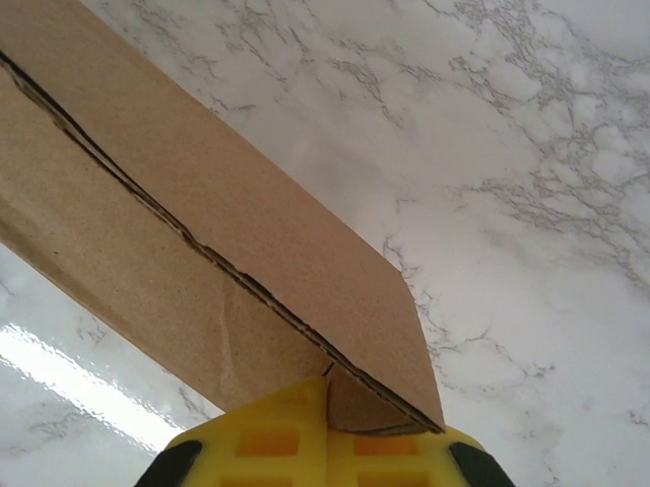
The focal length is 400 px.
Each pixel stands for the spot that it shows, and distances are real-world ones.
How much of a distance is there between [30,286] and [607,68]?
0.424 meters

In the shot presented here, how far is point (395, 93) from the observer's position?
275 millimetres

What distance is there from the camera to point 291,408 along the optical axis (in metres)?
0.076

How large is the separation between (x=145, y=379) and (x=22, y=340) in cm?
8.1

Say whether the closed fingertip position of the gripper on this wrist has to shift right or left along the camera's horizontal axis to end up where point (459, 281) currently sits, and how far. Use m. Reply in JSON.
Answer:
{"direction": "right", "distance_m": 0.092}

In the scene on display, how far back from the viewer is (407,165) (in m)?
0.274

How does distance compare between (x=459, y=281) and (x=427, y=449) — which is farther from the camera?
(x=459, y=281)

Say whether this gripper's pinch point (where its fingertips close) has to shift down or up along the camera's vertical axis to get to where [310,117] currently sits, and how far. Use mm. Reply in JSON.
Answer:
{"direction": "up", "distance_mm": 124}

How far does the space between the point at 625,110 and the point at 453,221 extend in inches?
6.02

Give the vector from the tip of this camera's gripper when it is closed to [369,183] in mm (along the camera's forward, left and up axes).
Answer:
(178, -29, 79)

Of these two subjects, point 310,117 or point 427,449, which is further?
point 310,117

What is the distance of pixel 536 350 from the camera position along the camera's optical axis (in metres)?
0.275

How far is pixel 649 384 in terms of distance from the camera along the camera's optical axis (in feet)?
0.917

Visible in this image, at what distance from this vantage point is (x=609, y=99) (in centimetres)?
28.6

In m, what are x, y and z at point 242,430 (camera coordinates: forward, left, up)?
(0.069, 0.014, -0.032)

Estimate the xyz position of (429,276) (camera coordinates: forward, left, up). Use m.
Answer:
(0.272, -0.071, -0.020)

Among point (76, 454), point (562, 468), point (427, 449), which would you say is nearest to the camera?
point (427, 449)

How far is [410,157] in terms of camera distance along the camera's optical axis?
0.274 meters

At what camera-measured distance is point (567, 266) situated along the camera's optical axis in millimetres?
279

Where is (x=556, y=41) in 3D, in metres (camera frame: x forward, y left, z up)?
(0.285, -0.166, 0.148)

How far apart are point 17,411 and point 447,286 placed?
288 mm

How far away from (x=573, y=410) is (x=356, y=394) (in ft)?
0.883

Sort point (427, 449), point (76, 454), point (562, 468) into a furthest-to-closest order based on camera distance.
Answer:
1. point (562, 468)
2. point (76, 454)
3. point (427, 449)

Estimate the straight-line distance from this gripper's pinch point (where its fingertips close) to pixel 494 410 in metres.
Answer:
0.225

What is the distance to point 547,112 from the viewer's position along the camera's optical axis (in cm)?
28.2

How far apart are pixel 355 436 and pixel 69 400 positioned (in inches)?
10.09
